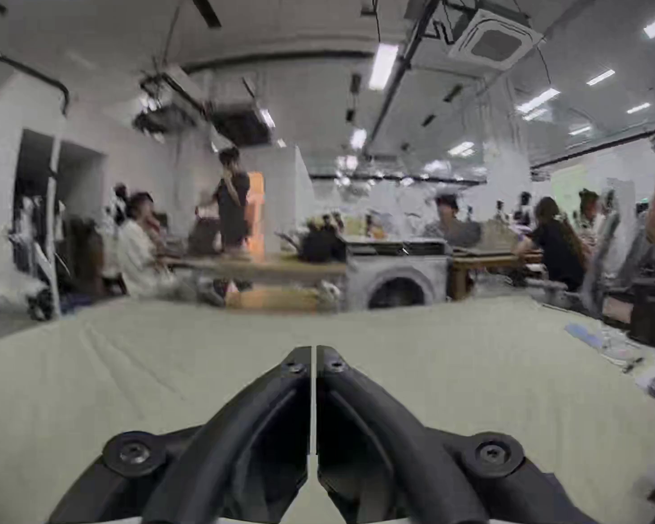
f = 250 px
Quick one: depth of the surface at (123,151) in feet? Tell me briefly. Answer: Around 11.7 ft.
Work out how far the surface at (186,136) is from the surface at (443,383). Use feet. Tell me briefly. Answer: 22.1 ft or so.
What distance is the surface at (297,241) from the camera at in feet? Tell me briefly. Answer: The camera is 5.1 ft from the surface at (297,241).
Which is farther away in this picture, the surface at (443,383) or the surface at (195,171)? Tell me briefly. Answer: The surface at (195,171), by depth.
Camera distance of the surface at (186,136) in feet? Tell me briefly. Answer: Somewhere near 16.6 ft.
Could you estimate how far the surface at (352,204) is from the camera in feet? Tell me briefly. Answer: I'd estimate 24.9 ft.
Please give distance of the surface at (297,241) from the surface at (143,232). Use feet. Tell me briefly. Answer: Looks like 3.5 ft.
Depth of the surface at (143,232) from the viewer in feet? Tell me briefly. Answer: 4.6 ft, roughly.
